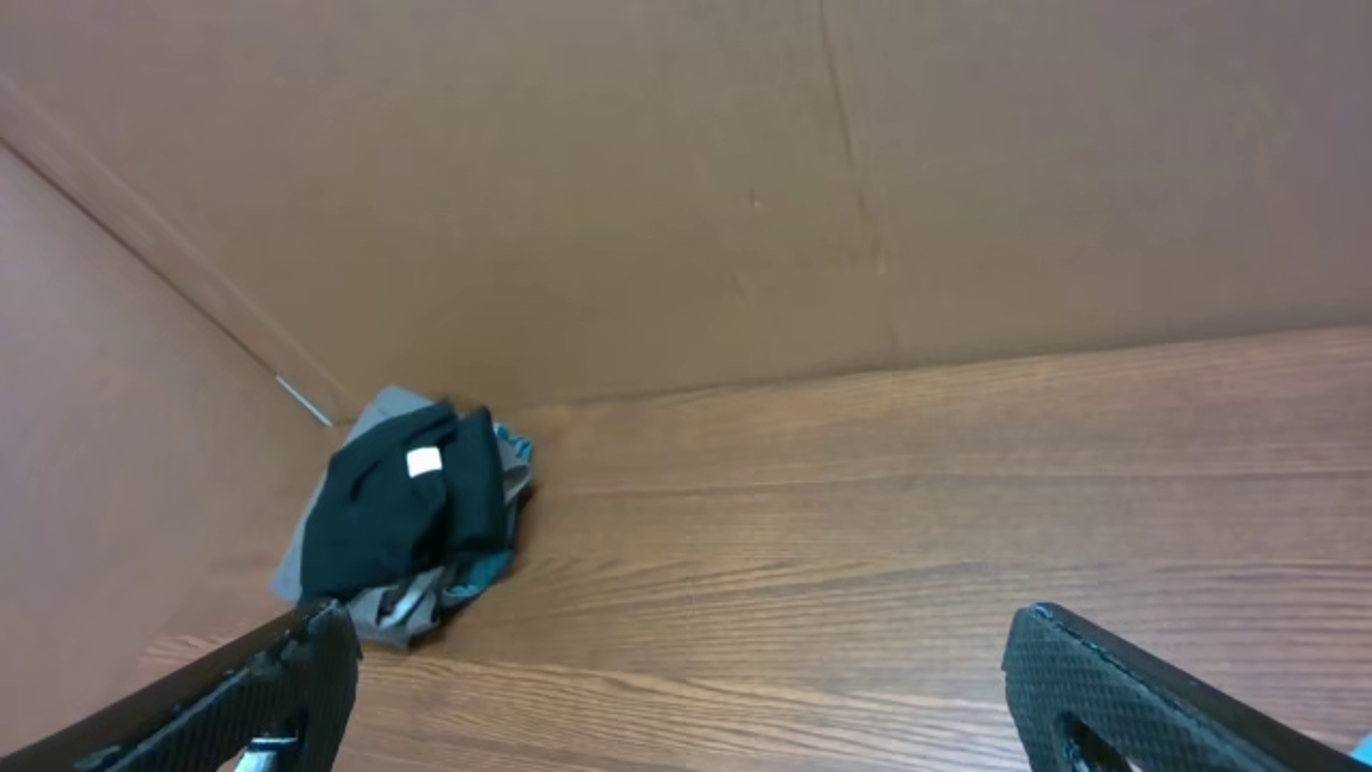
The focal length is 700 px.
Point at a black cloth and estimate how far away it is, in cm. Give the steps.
Position in the image: (397, 524)
Edges: (308, 525), (500, 470)
Apparent span = √((500 − 308)² + (525 − 470)²) = 200 px
True span ≈ 21.9 cm
Depth = focal length × true span / apparent span = 700 × 21.9 / 200 = 76.6 cm
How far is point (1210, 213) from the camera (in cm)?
61.0
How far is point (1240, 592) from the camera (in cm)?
50.5
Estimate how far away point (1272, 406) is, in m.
0.604
